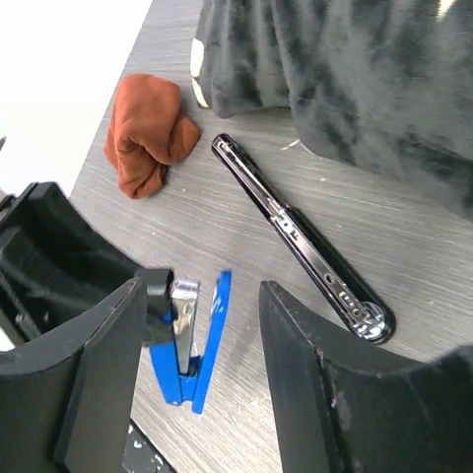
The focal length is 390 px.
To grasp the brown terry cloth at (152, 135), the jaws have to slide left.
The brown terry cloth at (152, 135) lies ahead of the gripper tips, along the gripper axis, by thirty-three centimetres.
